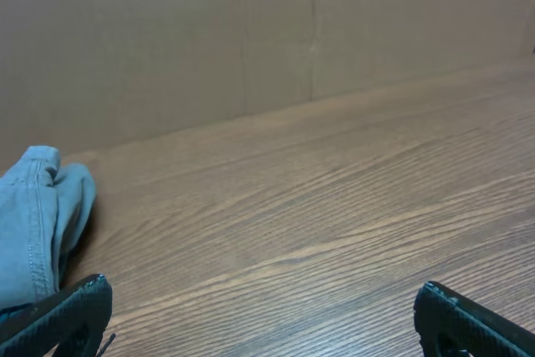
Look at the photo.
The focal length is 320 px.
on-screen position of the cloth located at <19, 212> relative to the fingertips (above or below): above
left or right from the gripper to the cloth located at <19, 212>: left
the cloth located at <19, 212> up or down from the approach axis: down
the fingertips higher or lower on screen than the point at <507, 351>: higher
